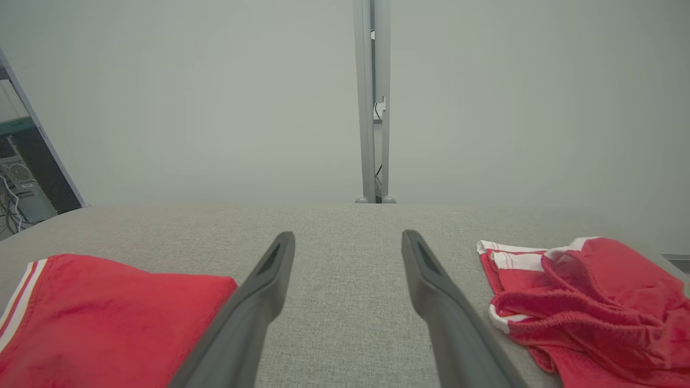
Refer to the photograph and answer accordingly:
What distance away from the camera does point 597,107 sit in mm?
548

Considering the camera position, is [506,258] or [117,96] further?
[117,96]

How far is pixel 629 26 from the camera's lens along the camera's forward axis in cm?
47.3

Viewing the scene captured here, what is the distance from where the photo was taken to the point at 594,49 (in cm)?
50.5

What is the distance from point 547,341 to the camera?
19.2 centimetres

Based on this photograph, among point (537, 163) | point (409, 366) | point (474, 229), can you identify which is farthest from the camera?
point (537, 163)

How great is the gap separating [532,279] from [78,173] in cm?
119.8

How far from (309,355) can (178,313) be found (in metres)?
0.117

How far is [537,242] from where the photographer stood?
0.319 metres

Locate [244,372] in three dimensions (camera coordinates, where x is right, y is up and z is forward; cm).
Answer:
(-2.3, -4.2, 6.2)

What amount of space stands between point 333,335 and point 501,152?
1.984ft

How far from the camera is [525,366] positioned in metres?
0.190

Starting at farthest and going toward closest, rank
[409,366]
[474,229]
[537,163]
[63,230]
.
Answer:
[537,163] → [63,230] → [474,229] → [409,366]

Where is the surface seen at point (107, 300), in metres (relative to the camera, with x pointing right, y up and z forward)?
(-0.210, -0.096, 0.229)

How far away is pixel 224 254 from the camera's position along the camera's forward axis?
341 mm

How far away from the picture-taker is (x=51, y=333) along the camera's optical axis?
0.200m

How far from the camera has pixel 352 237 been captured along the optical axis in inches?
13.93

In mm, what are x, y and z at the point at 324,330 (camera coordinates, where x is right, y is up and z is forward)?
(-16, -118, 227)

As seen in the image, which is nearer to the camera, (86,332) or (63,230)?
(86,332)

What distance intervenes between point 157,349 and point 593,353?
12.70 inches

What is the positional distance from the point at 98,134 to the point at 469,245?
100.0 cm

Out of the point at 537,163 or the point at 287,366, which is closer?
the point at 287,366

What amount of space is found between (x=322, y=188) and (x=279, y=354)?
0.557 metres
